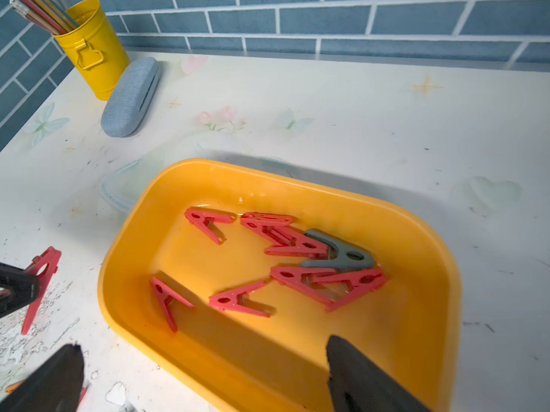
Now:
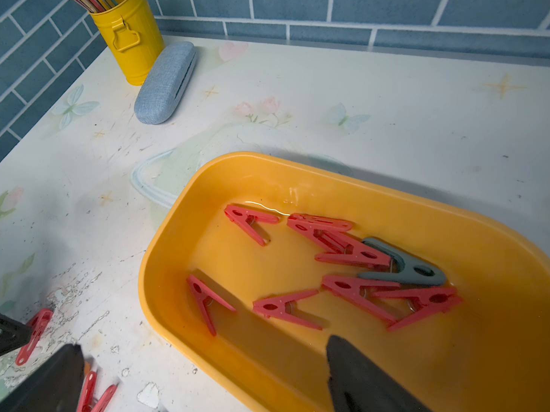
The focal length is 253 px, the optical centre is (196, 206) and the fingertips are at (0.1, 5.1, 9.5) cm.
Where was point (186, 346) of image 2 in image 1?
[145, 344]
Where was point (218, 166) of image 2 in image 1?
[173, 173]
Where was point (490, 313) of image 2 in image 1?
[408, 288]
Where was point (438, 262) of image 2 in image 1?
[367, 246]
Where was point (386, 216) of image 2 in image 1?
[322, 209]
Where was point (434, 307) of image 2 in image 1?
[363, 288]
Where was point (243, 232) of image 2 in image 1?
[201, 233]
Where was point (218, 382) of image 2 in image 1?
[175, 376]
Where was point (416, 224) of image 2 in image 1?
[347, 215]
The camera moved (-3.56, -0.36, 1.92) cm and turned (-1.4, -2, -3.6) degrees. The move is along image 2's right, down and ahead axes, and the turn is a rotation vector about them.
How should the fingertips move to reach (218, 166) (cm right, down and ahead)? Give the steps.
Match in image 1: (173, 173)
Lens distortion: small
With the camera's turn undone = (173, 173) rotated by (1.4, 2, 3.6) degrees = (184, 166)
Disparity in x = 184 - 218 = -34 px
Pixels from centre = 184 - 196 = -12 px
Depth = (focal length * move right - pixels from centre * move ahead) / disparity = (253 * (-3.56) - (-12) * 1.92) / (-34) = (-900.68 - (-23.04)) / (-34) = -877.64 / (-34) = 25.8 cm
Right of the camera ~ 2.2 cm
Down from the camera ~ -3.8 cm
Offset = (right, down, depth) - fingertips = (2.2, -3.8, 25.8) - (0.1, 5.1, 9.5) = (2.1, -8.9, 16.3) cm
Between the fingers? no
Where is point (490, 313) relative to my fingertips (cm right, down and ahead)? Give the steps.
Match in image 1: (408, 288)
Lens distortion: small
With the camera's turn undone = (408, 288) rotated by (1.4, 2, 3.6) degrees = (416, 297)
Disparity in x = 416 - 490 = -74 px
Pixels from centre = 416 - 196 = 220 px
Depth = (focal length * move right - pixels from centre * move ahead) / disparity = (253 * (-3.56) - 220 * 1.92) / (-74) = (-900.68 - 422.4) / (-74) = -1323.08 / (-74) = 17.9 cm
Right of the camera ~ 20.8 cm
Down from the camera ~ 7.0 cm
Offset = (right, down, depth) - fingertips = (20.8, 7.0, 17.9) - (0.1, 5.1, 9.5) = (20.7, 1.9, 8.4) cm
Between the fingers? no
